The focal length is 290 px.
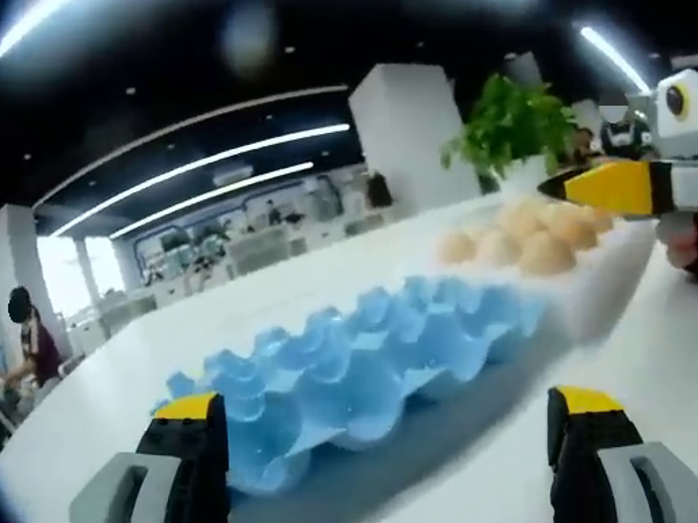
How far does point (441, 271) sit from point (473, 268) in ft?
0.105

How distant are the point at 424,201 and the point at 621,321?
10.837 ft

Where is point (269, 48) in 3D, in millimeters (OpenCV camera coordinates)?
(-923, -2233, 2351)

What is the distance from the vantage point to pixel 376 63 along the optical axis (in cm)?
314.4

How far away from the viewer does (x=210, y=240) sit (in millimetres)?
5305

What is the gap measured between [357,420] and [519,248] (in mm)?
209

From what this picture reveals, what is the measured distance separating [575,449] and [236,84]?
379.5cm

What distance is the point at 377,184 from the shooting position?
3167 millimetres

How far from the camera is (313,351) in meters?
0.180

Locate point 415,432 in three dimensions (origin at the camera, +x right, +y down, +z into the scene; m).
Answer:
(0.030, 0.084, 0.121)

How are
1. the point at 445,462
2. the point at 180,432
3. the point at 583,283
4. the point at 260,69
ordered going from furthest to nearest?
the point at 260,69 → the point at 583,283 → the point at 445,462 → the point at 180,432

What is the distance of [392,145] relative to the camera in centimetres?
334.0

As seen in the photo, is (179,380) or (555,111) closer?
(179,380)

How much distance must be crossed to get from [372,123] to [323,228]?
5.883 feet

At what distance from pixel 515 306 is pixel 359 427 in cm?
11.4

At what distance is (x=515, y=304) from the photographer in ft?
0.493

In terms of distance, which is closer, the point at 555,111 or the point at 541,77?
the point at 555,111

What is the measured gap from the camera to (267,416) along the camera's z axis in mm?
119

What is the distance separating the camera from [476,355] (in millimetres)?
118

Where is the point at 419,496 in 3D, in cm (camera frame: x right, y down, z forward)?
(2.4, 9.3, 8.3)

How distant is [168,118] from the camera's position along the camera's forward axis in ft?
9.122

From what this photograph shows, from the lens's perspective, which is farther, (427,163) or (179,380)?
(427,163)

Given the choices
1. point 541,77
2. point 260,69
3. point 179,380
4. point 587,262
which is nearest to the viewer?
point 587,262
